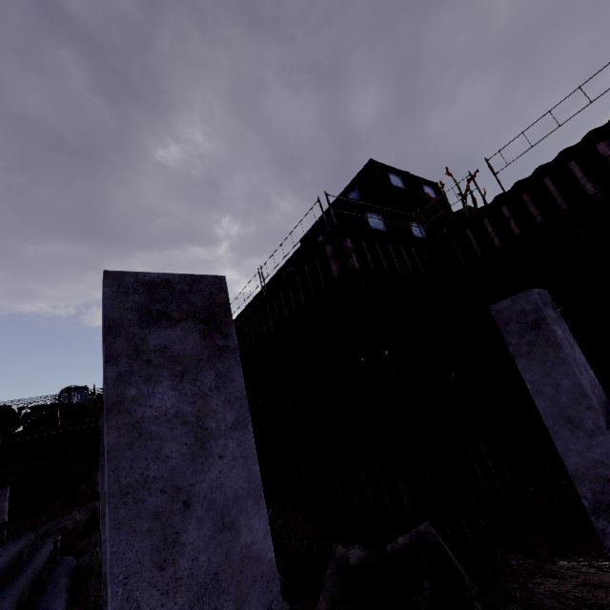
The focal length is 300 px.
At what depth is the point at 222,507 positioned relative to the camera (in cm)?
131

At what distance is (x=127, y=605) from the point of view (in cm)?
105

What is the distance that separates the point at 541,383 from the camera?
4184mm

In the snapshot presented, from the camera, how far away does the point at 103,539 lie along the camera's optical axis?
4.64 meters

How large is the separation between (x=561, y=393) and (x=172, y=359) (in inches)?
190

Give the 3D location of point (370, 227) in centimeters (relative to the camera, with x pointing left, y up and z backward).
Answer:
(-230, 274, -1076)

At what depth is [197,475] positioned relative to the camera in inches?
51.8

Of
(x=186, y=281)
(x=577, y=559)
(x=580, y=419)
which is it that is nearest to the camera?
(x=186, y=281)

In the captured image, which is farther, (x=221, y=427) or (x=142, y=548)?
(x=221, y=427)

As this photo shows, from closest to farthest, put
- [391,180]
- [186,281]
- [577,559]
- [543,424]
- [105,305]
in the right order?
[105,305] < [186,281] < [577,559] < [543,424] < [391,180]

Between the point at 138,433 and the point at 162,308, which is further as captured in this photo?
the point at 162,308

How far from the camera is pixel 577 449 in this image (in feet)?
12.7

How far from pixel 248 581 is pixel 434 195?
53.9 ft

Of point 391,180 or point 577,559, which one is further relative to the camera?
point 391,180

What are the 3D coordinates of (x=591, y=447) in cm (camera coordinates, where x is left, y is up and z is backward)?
(-354, -176, -377)

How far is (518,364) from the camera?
4418mm

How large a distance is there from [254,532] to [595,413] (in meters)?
4.49

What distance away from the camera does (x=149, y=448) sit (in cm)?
127

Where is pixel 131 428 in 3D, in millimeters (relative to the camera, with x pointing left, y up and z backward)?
(721, -511, -1264)

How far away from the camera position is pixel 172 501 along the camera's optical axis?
1233mm

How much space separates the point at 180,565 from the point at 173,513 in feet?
0.59

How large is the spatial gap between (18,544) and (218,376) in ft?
51.8

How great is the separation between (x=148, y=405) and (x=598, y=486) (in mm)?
5206
